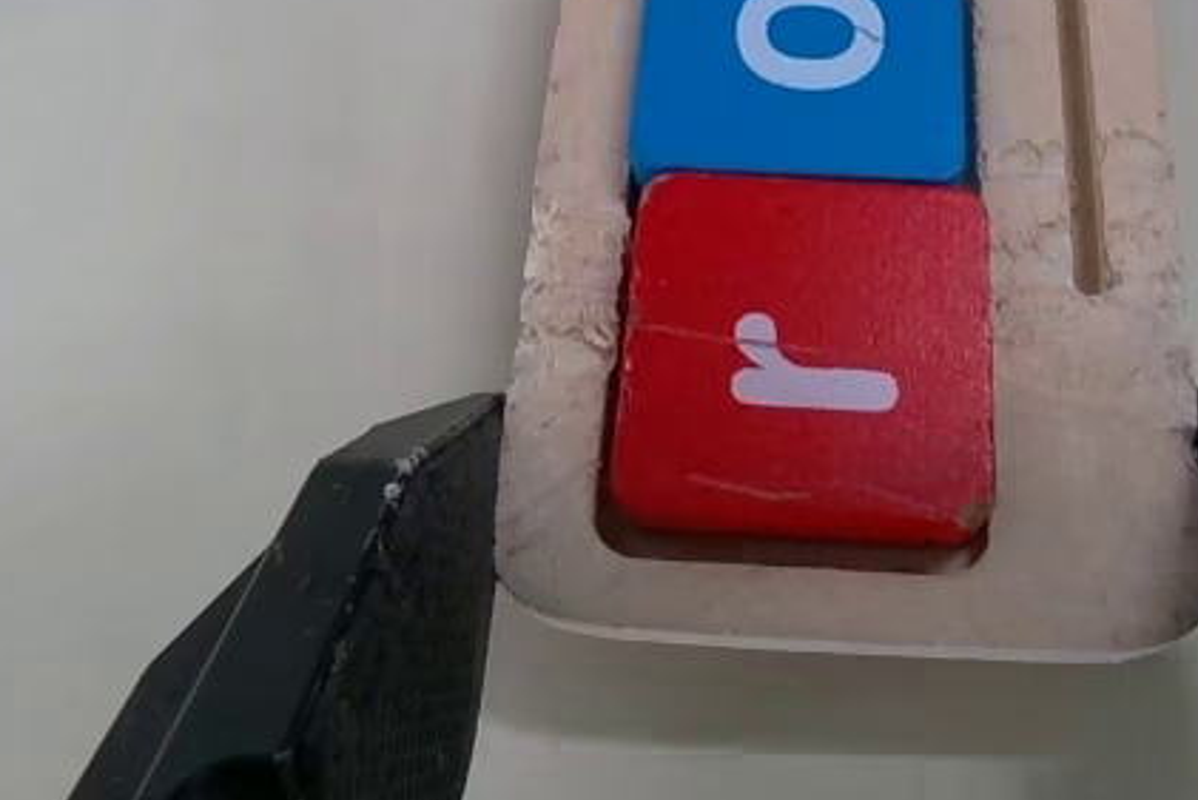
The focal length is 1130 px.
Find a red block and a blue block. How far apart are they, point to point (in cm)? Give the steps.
Red block: pixel (809, 394), depth ≈ 9.1 cm
Blue block: pixel (803, 32), depth ≈ 10.2 cm
Offset across the image ≈ 3.2 cm
Depth offset = 10.2 − 9.1 = 1.1 cm
Total distance = √(offset across the image² + depth offset²) = √(3.2² + 1.1²) = 3.4 cm
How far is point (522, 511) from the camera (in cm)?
9.5
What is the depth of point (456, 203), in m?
0.118
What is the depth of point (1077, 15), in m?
0.110
